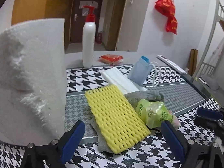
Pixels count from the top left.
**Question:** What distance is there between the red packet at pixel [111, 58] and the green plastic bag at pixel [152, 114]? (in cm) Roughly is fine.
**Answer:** 26 cm

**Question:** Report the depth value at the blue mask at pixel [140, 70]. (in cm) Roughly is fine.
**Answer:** 22 cm

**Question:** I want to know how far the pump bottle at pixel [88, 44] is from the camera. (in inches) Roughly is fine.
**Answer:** 10 in

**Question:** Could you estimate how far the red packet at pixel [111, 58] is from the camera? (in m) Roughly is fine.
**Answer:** 0.33 m

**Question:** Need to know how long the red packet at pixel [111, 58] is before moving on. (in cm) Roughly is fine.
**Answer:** 9 cm

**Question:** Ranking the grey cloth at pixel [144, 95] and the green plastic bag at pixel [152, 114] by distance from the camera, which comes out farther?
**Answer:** the grey cloth

